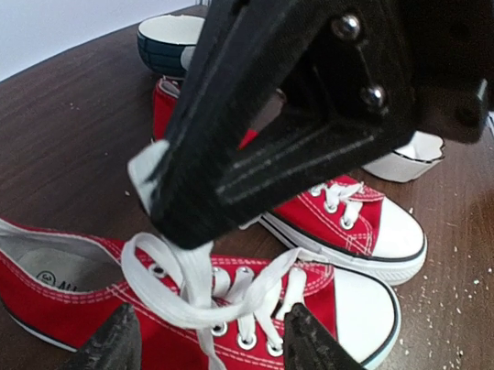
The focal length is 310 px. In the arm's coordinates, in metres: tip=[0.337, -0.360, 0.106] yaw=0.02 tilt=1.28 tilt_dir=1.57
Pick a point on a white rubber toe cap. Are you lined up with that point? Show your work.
White rubber toe cap: pixel (400, 236)
Going straight down, the gripper lands at: (211, 321)
Gap right in the picture: about 0.138 m
Gap up in the picture: about 0.070 m
Picture right, in the arm's axes = (cos(yaw), sin(yaw)) = (cos(0.02), sin(0.02)) = (1.000, 0.020)
Picture up, in the arm's axes = (-sin(yaw), cos(yaw)) = (-0.020, 1.000)
Move = gap right * picture right + gap up * picture up = 0.138 * (1.000, 0.020) + 0.070 * (-0.020, 1.000) = (0.137, 0.073) m
New position = tip + move = (0.337, -0.360) + (0.137, 0.073) = (0.474, -0.287) m
Length of the move = sqrt(0.137^2 + 0.073^2) = 0.155 m
Lined up (within 0.02 m)? 0.155 >= 0.02, so no
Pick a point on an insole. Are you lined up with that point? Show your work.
Insole: pixel (60, 269)
Going straight down, the gripper lands at: (211, 321)
Gap right in the picture: about -0.089 m
Gap up in the picture: about 0.047 m
Picture right, in the arm's axes = (cos(yaw), sin(yaw)) = (cos(0.02), sin(0.02)) = (1.000, 0.020)
Picture up, in the arm's axes = (-sin(yaw), cos(yaw)) = (-0.020, 1.000)
Move = gap right * picture right + gap up * picture up = -0.089 * (1.000, 0.020) + 0.047 * (-0.020, 1.000) = (-0.090, 0.045) m
New position = tip + move = (0.337, -0.360) + (-0.090, 0.045) = (0.247, -0.315) m
Length of the move = sqrt((-0.090)^2 + 0.045^2) = 0.101 m
Lined up (within 0.02 m)? 0.101 >= 0.02, so no
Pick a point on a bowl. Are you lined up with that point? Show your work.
Bowl: pixel (181, 30)
Going straight down, the gripper lands at: (211, 321)
Gap right in the picture: about -0.042 m
Gap up in the picture: about 0.384 m
Picture right, in the arm's axes = (cos(yaw), sin(yaw)) = (cos(0.02), sin(0.02)) = (1.000, 0.020)
Picture up, in the arm's axes = (-sin(yaw), cos(yaw)) = (-0.020, 1.000)
Move = gap right * picture right + gap up * picture up = -0.042 * (1.000, 0.020) + 0.384 * (-0.020, 1.000) = (-0.050, 0.383) m
New position = tip + move = (0.337, -0.360) + (-0.050, 0.383) = (0.287, 0.023) m
Length of the move = sqrt((-0.050)^2 + 0.383^2) = 0.386 m
Lined up (within 0.02 m)? 0.386 >= 0.02, so no
